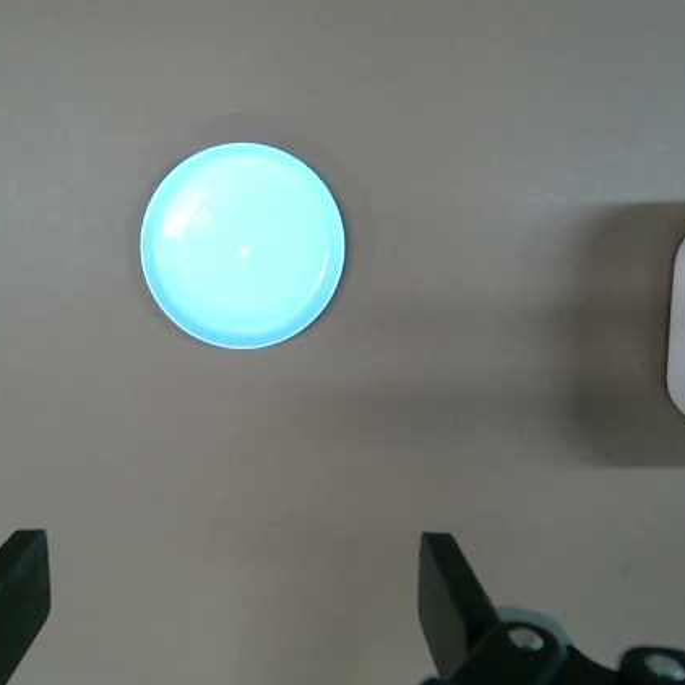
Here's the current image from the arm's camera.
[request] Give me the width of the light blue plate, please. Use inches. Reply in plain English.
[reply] The light blue plate has a width of 7 inches.
